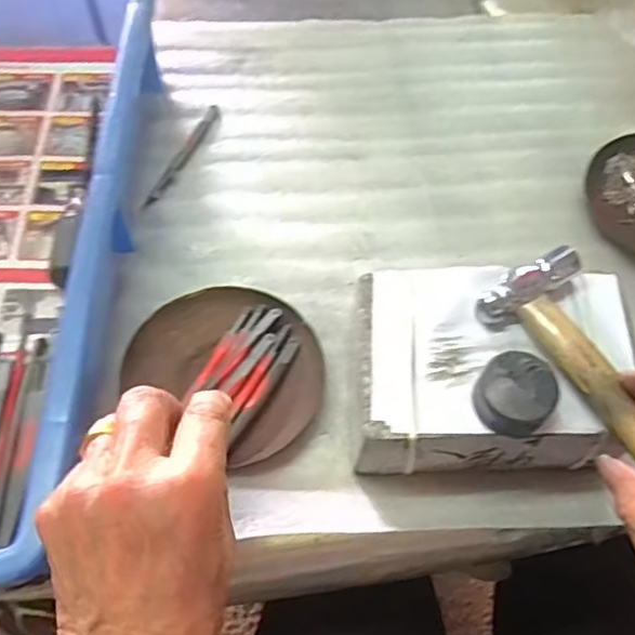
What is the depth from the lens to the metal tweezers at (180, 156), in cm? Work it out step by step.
Opposite edges: (218, 107), (145, 209)
Real size across the view ≈ 9.0 cm
Size in pixels = √((218 - 145)² + (209 - 107)²) = 125 px
Focal length ≈ 660 px
Depth = focal length · real size / size in pixels = 660 · 9.0 / 125 = 47.5 cm
